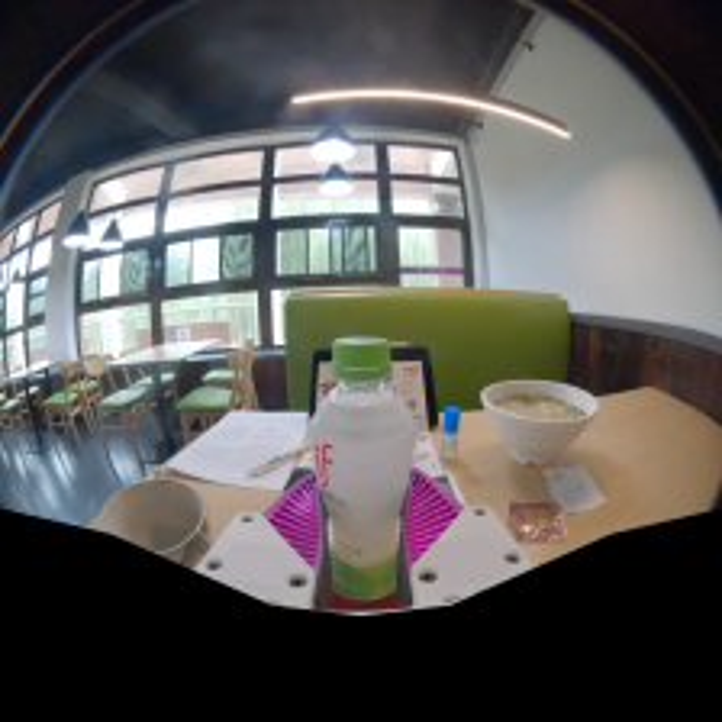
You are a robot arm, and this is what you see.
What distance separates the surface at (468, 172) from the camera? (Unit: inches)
97.6 in.

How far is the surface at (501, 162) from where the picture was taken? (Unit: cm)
180.6 cm.

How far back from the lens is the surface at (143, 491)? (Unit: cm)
17.4 cm.

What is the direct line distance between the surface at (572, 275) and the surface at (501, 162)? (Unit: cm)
136.3 cm.

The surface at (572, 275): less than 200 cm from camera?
Yes.

